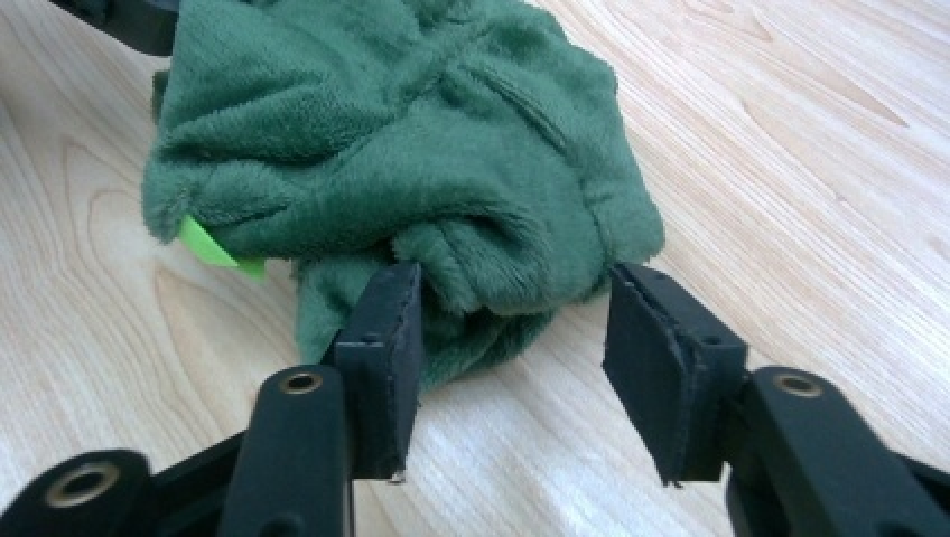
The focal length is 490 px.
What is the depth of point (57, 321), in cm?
15.0
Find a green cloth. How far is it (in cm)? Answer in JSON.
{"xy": [390, 130], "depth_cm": 12.8}
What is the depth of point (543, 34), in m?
0.145
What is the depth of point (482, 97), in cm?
13.6
